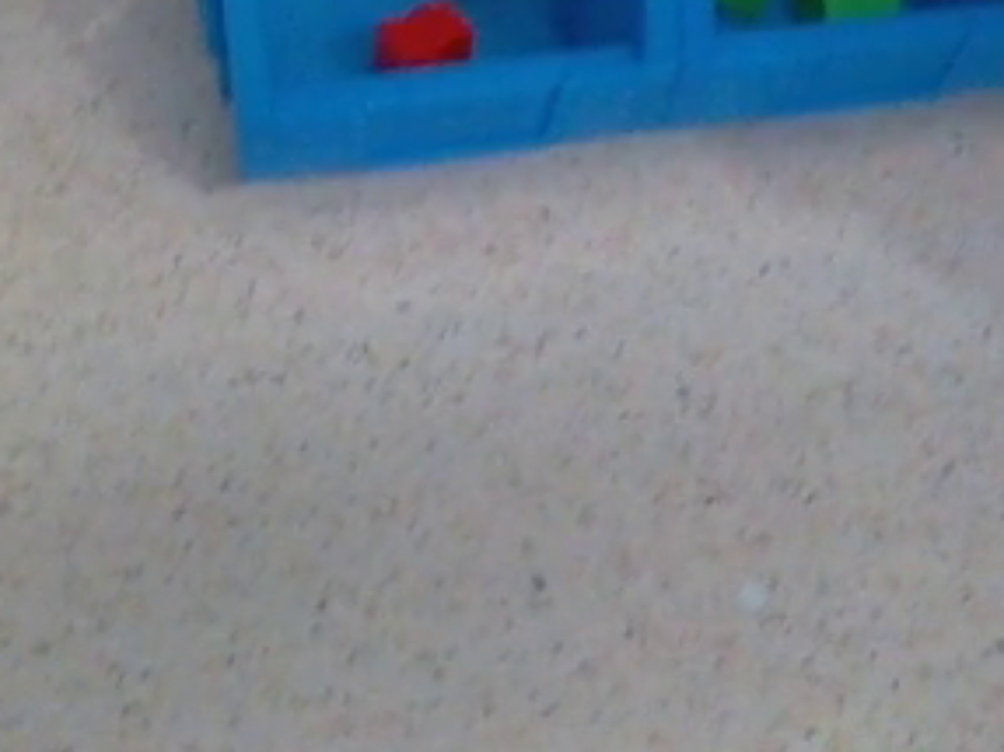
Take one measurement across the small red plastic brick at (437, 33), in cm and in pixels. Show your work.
Actual size: about 3.4 cm
Edges: (380, 41), (470, 29)
Size in pixels = sqrt((470 - 380)^2 + (41 - 29)^2) = 91 px
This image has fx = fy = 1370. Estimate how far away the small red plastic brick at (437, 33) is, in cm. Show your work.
Depth = focal length * actual size / size in pixels = 1370 * 3.4 / 91 = 51.2 cm
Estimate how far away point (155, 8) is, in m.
0.556
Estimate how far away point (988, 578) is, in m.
0.408
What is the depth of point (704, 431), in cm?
43.8
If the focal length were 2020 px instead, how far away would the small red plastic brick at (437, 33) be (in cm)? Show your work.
Depth = focal length * actual size / size in pixels = 2020 * 3.4 / 91 = 75.5 cm
